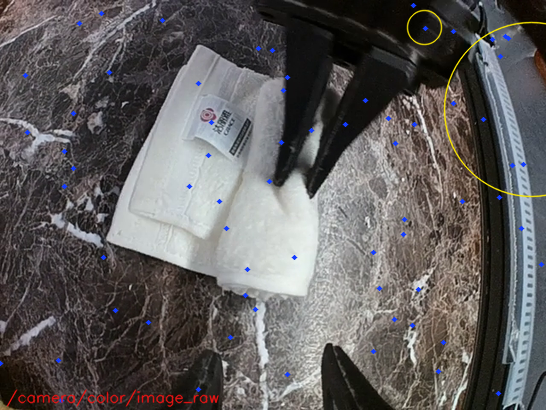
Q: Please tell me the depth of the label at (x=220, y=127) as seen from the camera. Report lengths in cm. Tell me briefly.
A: Maybe 16.1 cm.
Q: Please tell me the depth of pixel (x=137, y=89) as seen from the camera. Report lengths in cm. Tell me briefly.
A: About 17.5 cm.
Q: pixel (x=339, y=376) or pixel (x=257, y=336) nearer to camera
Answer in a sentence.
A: Pixel (x=339, y=376) is closer to the camera.
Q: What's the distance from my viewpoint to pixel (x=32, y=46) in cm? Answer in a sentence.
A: The camera is 16.0 cm from pixel (x=32, y=46).
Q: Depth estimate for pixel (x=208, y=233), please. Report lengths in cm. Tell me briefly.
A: Looks like 15.0 cm.
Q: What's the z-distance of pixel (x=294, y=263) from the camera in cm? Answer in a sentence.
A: It's about 12.5 cm away.
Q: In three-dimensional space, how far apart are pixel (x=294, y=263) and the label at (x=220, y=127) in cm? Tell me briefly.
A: Around 8.7 cm.
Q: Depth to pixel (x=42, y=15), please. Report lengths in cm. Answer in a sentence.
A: The depth is 16.7 cm.
